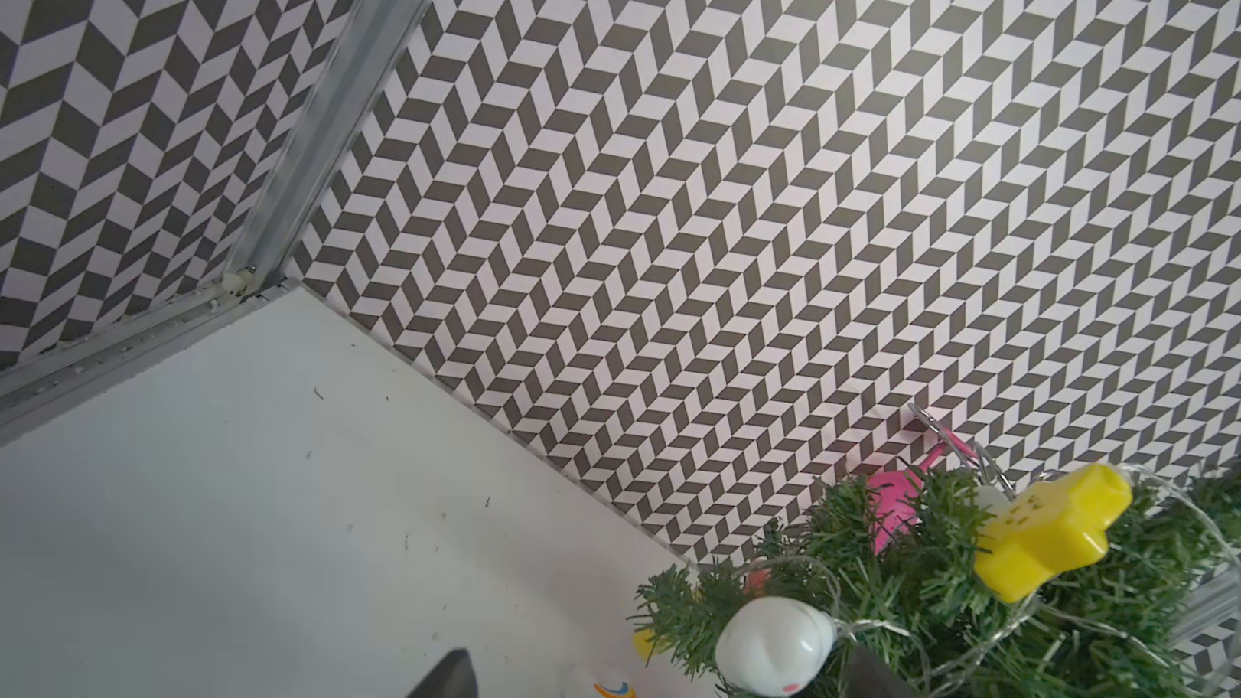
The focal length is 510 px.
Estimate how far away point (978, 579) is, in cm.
19.5
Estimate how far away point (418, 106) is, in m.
0.443
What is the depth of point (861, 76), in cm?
43.9
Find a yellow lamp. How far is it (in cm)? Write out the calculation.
Pixel: (1046, 539)
Endpoints: (1031, 486), (1072, 569)
Apparent size = √((1072 − 1031)² + (569 − 486)²) = 93 px
True size ≈ 3.6 cm
Distance = focal length × true size ÷ apparent size = 510 × 3.6 ÷ 93 = 19.7 cm
